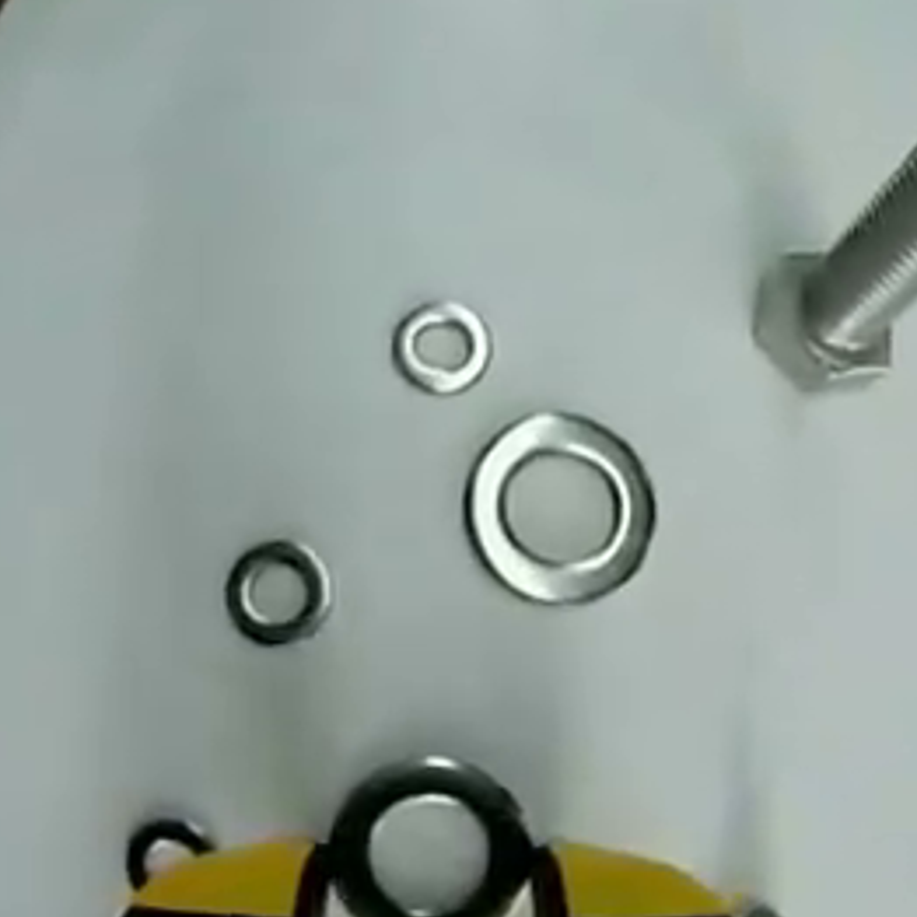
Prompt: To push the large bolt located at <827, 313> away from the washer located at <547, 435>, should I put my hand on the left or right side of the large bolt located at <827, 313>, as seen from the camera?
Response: left

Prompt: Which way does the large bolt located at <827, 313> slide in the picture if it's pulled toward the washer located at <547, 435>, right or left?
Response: left

